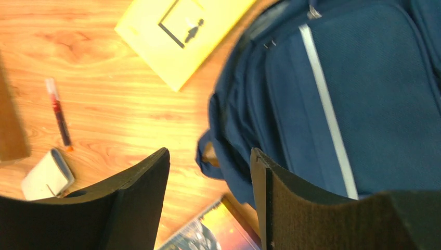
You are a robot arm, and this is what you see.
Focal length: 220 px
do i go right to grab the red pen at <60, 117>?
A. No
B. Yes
A. No
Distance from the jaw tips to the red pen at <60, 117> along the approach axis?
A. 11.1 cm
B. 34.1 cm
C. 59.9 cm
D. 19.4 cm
D. 19.4 cm
